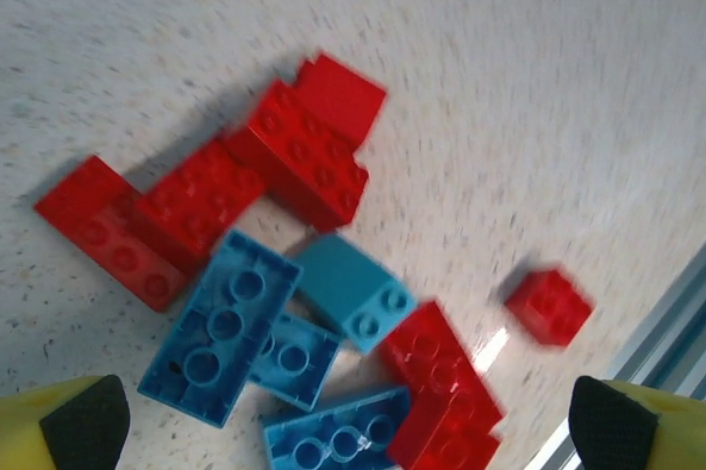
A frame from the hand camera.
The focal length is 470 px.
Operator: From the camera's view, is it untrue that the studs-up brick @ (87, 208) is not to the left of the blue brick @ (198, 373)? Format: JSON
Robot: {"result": "yes"}
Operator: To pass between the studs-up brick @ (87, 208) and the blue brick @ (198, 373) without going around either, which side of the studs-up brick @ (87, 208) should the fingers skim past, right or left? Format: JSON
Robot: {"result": "right"}
